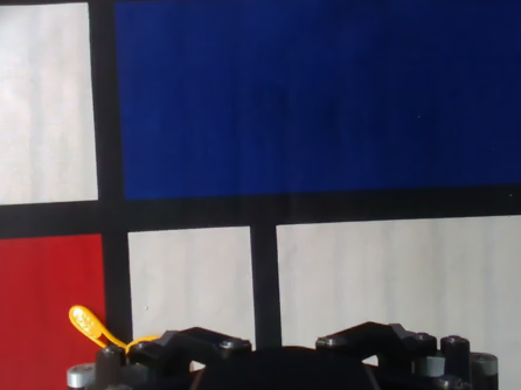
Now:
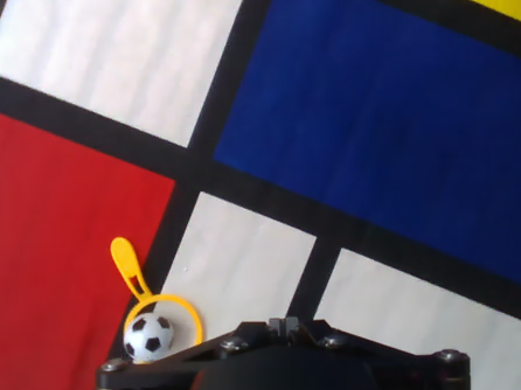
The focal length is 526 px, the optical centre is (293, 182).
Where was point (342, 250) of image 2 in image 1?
[278, 227]
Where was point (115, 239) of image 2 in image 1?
[70, 310]
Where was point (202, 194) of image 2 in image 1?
[131, 234]
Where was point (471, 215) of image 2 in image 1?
[375, 146]
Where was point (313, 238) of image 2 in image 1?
[247, 228]
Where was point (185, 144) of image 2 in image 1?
[94, 197]
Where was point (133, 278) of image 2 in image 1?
[101, 337]
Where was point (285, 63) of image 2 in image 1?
[152, 86]
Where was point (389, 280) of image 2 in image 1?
[330, 235]
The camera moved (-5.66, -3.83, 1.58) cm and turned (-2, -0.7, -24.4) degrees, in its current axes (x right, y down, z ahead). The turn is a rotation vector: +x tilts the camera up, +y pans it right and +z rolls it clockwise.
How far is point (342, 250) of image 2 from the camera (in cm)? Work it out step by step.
Match in image 1: (278, 227)
Lens distortion: small
With the camera's turn undone = (278, 227) rotated by (2, 0.7, 24.4) degrees = (271, 200)
Disparity in x = 271 − 342 = -71 px
Pixels from centre = 271 − 293 = -22 px
Depth = (focal length × move right − pixels from centre × move ahead) / disparity = (526 × (-5.66) − (-22) × 1.58) / (-71) = (-2977.16 − (-34.76)) / (-71) = -2942.4 / (-71) = 41.4 cm
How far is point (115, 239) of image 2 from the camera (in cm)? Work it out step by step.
Match in image 1: (70, 310)
Lens distortion: small
With the camera's turn undone = (70, 310) rotated by (2, 0.7, 24.4) degrees = (50, 190)
Disparity in x = 50 − 115 = -65 px
Pixels from centre = 50 − 293 = -243 px
Depth = (focal length × move right − pixels from centre × move ahead) / disparity = (526 × (-5.66) − (-243) × 1.58) / (-65) = (-2977.16 − (-383.94)) / (-65) = -2593.22 / (-65) = 39.9 cm
